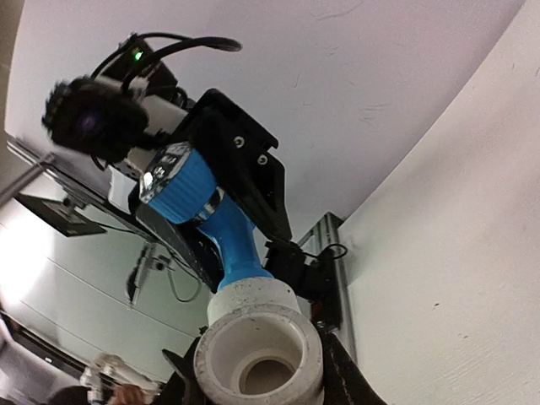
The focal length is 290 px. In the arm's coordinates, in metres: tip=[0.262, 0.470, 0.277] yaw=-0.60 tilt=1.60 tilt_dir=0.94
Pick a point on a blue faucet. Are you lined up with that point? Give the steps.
Blue faucet: at (221, 229)
Going straight down, the gripper lands at: (270, 348)
Gap right in the picture ≈ 0.002 m
Gap up in the picture ≈ 0.057 m
Picture right, in the arm's axes = (cos(yaw), sin(yaw)) = (cos(-0.60), sin(-0.60)) = (0.825, -0.565)
Picture up, in the arm's axes = (-sin(yaw), cos(yaw)) = (0.565, 0.825)
Move = gap right × picture right + gap up × picture up = 0.002 × (0.825, -0.565) + 0.057 × (0.565, 0.825) = (0.034, 0.046) m
Target = tip + move = (0.262, 0.470) + (0.034, 0.046) = (0.296, 0.516) m
Length of the move = √(0.034² + 0.046²) = 0.057 m
Lined up (within 0.02 m)? 0.057 ≥ 0.02, so no
